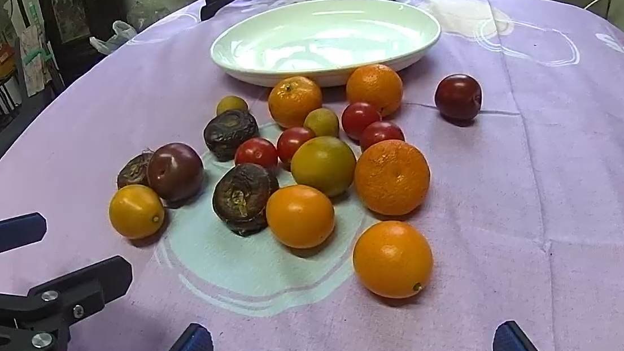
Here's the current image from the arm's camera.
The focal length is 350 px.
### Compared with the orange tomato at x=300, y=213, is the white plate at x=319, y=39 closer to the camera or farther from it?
farther

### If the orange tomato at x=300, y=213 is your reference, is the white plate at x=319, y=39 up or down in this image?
up

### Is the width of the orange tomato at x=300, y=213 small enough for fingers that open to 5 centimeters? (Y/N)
Y

